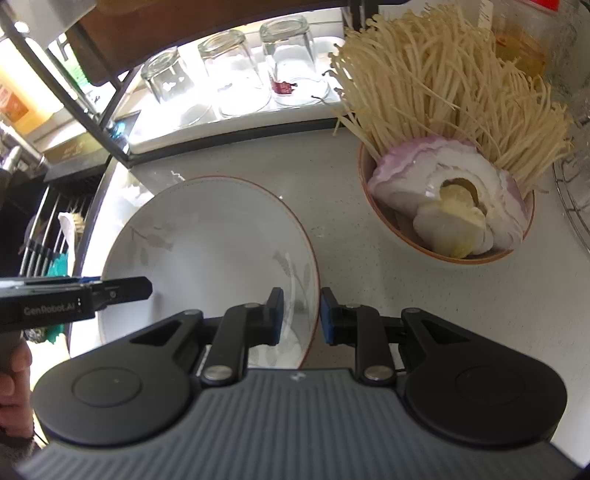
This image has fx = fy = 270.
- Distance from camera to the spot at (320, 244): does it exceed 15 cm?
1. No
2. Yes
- 2.
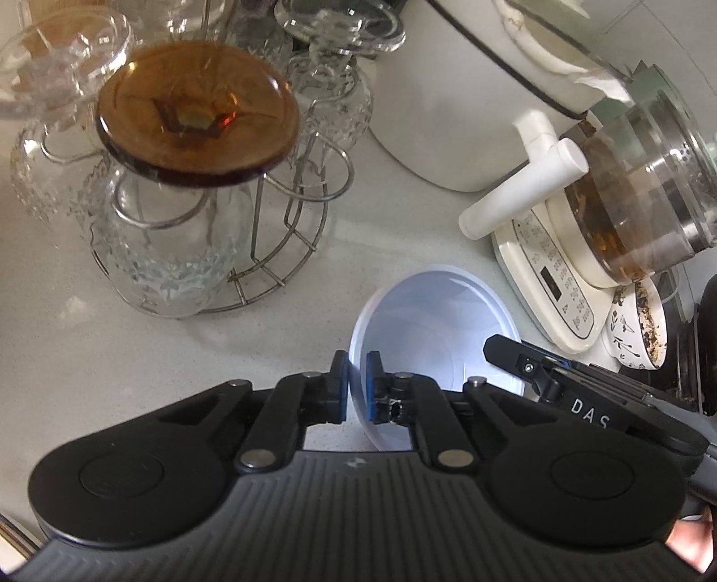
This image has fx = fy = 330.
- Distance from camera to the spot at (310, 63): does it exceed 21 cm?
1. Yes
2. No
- 2.
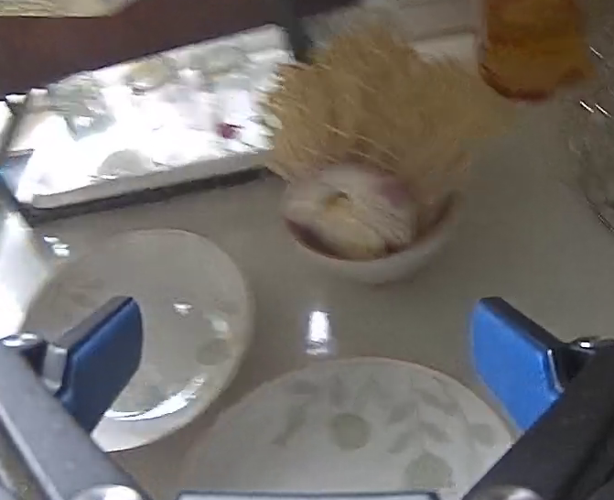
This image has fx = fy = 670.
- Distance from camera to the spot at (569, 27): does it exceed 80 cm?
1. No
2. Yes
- 1.
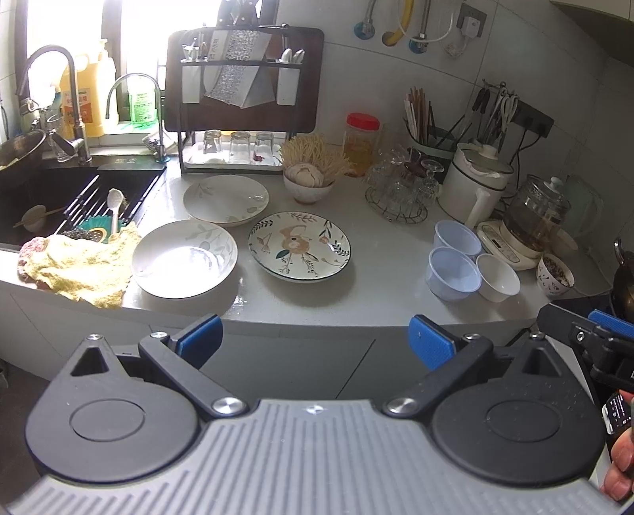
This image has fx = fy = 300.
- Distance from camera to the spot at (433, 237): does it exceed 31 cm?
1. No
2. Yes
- 2.
